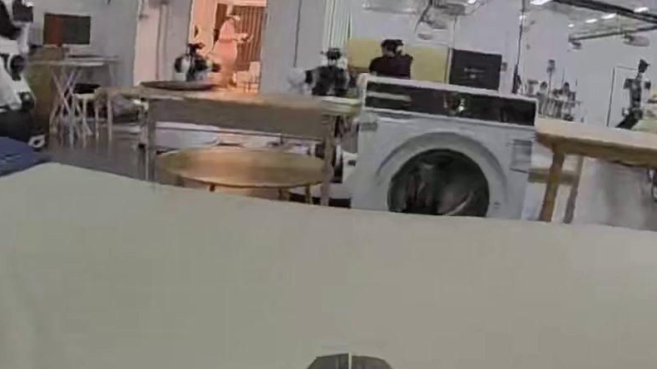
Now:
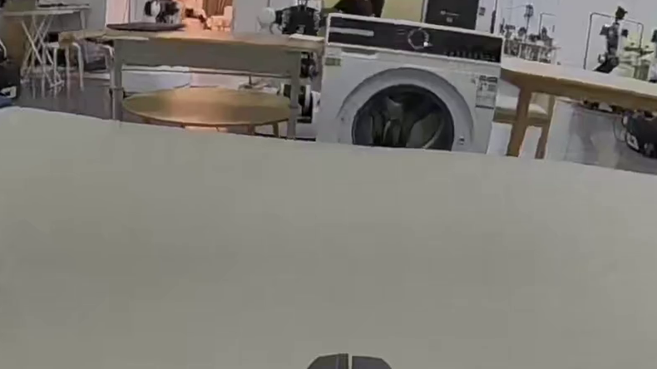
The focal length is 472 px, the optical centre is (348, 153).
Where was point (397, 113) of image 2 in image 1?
[430, 175]
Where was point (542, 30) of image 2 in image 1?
[564, 84]
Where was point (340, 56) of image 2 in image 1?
[377, 121]
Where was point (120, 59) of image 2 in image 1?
[153, 116]
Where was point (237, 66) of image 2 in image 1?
[268, 126]
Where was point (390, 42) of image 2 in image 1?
[426, 107]
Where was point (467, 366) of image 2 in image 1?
out of view
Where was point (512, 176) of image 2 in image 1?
[554, 243]
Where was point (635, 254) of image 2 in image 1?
out of view
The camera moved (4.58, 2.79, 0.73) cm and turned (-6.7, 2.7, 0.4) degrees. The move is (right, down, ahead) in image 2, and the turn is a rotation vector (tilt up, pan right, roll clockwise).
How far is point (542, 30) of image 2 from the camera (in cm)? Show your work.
Match in image 1: (564, 84)
Lens distortion: too large to triangulate
Depth by eye ≈ 730.9 cm
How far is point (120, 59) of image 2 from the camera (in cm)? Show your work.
Match in image 1: (153, 116)
Lens distortion: too large to triangulate
Depth by eye ≈ 166.0 cm
